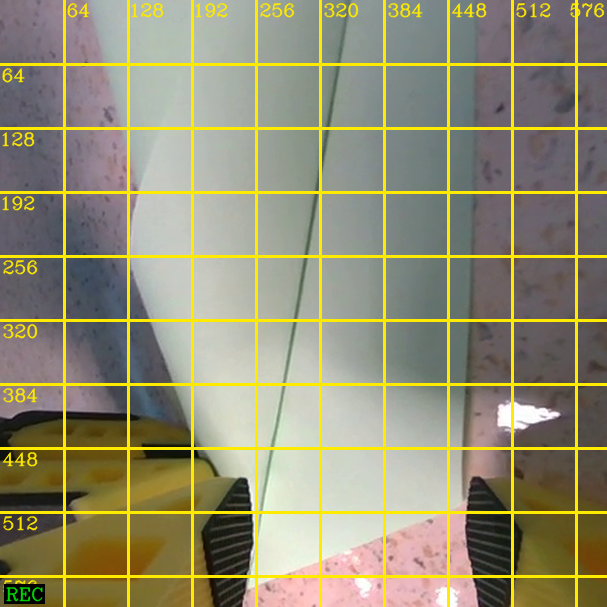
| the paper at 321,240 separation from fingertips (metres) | 0.05 |
